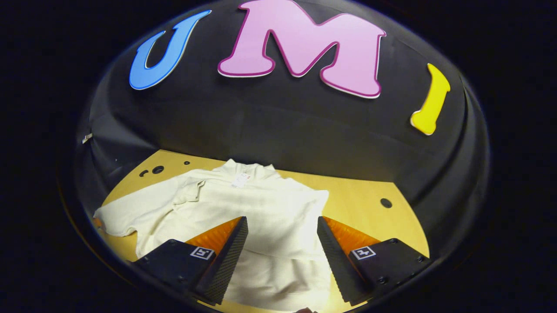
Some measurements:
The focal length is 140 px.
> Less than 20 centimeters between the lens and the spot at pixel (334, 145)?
No.
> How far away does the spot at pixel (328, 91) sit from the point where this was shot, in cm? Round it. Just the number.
26
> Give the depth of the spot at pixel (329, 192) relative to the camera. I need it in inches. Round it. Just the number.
17
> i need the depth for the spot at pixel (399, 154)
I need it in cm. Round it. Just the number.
37
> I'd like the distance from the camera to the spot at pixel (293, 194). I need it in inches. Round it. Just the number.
15
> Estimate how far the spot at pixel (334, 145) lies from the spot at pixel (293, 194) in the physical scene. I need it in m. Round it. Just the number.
0.20
